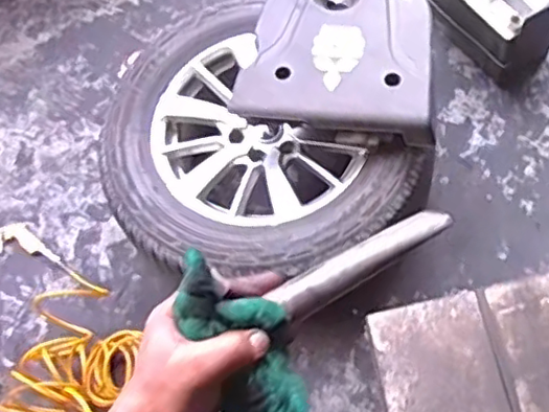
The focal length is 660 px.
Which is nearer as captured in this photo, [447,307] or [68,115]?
[447,307]

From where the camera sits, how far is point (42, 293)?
1.576 metres

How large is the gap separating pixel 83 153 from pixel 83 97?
178mm

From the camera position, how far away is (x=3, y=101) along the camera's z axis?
6.166 feet

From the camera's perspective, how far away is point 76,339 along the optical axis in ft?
4.890

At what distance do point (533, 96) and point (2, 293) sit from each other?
136.3cm

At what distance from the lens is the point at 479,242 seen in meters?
1.490

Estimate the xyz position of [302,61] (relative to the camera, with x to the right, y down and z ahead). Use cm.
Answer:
(6.0, -29.9, 135.0)

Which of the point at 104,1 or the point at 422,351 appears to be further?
the point at 104,1

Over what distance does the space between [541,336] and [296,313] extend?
2.416 ft

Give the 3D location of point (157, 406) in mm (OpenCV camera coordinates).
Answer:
(-76, 133, 457)

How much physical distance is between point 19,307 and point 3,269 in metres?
0.134

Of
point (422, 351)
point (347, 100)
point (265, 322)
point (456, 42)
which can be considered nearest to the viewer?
point (265, 322)

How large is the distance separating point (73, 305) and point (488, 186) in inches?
39.73

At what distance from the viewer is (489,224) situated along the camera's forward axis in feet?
4.931

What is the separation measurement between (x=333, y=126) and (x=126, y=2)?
94.1 centimetres

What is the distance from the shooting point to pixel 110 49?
1900 millimetres

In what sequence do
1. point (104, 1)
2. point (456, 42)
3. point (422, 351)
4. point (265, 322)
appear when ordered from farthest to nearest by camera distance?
point (104, 1) > point (456, 42) > point (422, 351) > point (265, 322)

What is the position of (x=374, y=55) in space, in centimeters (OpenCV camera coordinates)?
(20.8, -31.0, 133.1)

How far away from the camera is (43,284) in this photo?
5.267 ft

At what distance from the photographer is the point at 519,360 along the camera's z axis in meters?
1.078

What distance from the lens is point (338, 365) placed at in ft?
4.648
